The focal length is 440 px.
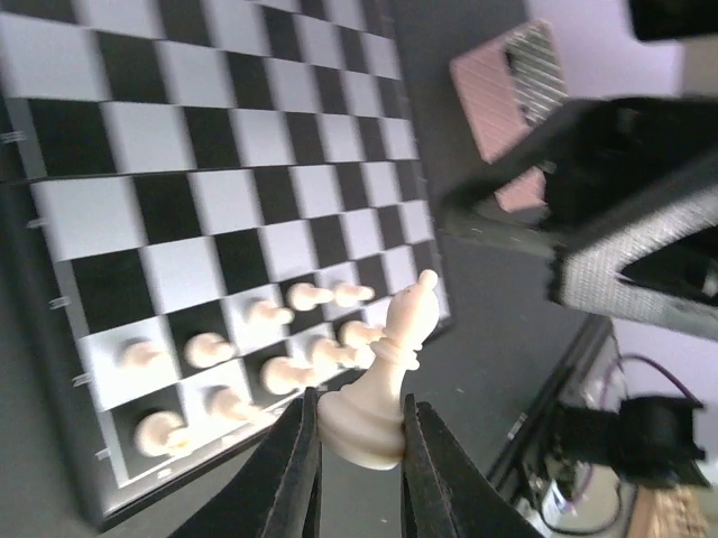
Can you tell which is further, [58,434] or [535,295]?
[535,295]

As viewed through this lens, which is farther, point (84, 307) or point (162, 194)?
point (162, 194)

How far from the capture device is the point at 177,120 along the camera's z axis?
0.211 m

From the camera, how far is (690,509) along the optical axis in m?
0.836

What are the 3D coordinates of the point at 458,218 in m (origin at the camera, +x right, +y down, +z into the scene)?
(0.035, -0.020, 0.160)

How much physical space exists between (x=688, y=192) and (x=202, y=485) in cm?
23.1

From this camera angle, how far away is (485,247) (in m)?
0.452

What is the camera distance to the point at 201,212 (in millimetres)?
215

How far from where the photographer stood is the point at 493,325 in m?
0.447

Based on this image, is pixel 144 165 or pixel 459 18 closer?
pixel 144 165

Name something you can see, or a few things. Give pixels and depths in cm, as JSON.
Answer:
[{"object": "cream-white bishop", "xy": [381, 387], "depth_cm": 8.2}, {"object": "board", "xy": [213, 191], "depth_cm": 22.1}]

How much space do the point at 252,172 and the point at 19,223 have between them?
0.109 meters

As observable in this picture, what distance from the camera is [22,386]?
0.171 meters

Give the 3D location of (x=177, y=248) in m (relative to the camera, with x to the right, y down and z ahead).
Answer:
(-0.086, -0.011, 0.205)

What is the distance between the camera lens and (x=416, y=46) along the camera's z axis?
398 millimetres

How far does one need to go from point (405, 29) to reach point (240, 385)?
33.4cm

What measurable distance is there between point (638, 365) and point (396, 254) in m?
0.637

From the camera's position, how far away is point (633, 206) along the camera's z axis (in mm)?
106
